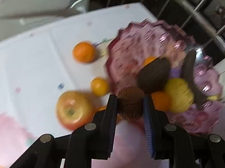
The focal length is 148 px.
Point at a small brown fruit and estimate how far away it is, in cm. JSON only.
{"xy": [130, 102], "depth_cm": 12.3}
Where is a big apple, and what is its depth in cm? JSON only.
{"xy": [73, 109], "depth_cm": 19.3}
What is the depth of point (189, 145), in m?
0.063
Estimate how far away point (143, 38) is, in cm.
33.2
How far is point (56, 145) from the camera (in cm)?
6.7
